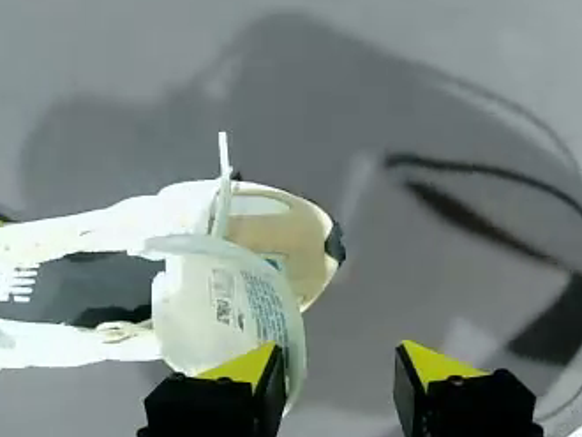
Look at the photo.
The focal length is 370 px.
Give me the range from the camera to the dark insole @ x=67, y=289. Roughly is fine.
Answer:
242 millimeters
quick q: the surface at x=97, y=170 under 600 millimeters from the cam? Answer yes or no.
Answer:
Yes
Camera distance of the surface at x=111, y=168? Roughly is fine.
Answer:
246 millimeters
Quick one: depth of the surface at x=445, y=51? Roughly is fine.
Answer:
276 millimeters
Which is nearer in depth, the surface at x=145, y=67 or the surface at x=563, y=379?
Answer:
The surface at x=145, y=67
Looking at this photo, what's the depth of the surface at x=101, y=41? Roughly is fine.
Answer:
240 millimeters
